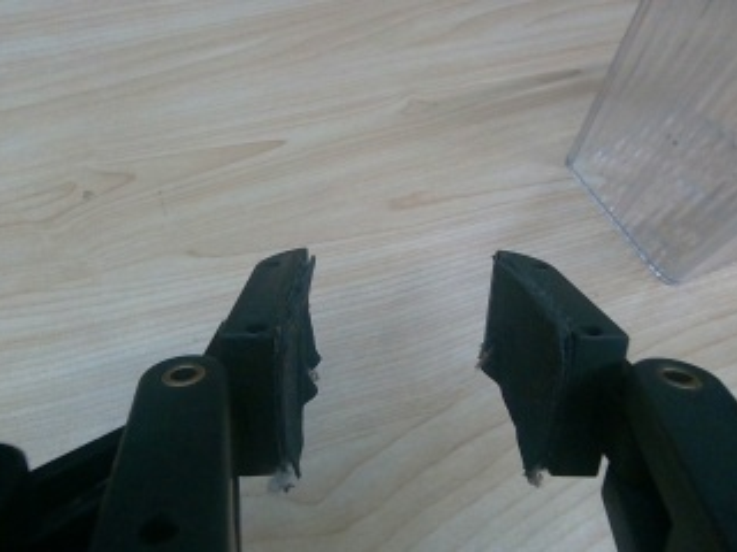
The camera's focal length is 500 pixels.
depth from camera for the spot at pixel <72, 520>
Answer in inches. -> That's 2.3 inches.
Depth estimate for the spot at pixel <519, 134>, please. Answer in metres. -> 0.260 metres or so.
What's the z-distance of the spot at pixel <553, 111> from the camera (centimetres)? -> 27.1 centimetres, roughly.
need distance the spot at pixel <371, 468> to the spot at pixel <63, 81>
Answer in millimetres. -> Around 249 millimetres.
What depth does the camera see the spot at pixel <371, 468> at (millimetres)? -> 171 millimetres.
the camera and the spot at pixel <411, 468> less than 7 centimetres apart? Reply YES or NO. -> NO
